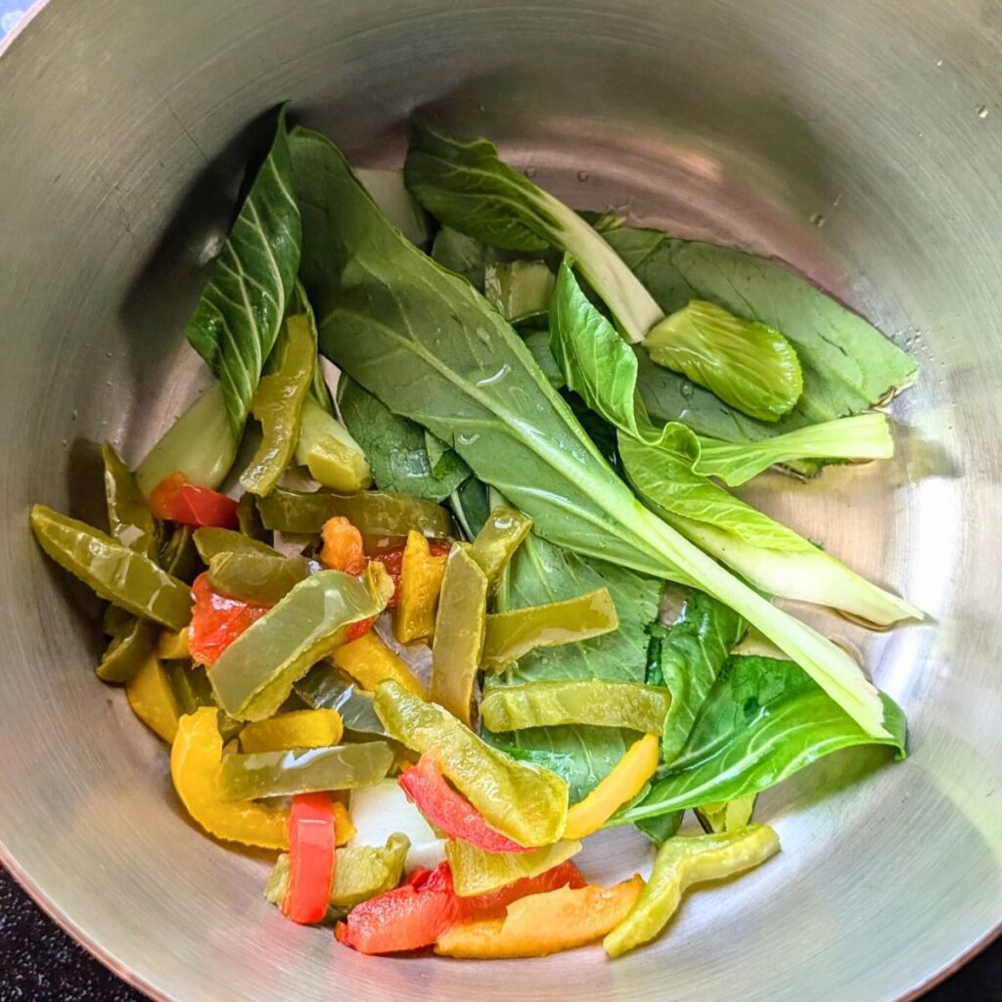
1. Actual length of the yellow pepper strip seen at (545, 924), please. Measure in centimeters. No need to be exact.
4 centimeters.
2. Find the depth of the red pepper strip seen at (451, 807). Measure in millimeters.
295 millimeters.
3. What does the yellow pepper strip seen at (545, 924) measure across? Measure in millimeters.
13 millimeters.
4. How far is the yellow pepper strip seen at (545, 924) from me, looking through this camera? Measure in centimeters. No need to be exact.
30 centimeters.
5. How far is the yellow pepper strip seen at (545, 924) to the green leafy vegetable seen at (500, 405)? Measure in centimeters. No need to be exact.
11 centimeters.
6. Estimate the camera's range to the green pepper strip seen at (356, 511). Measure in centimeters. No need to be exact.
32 centimeters.
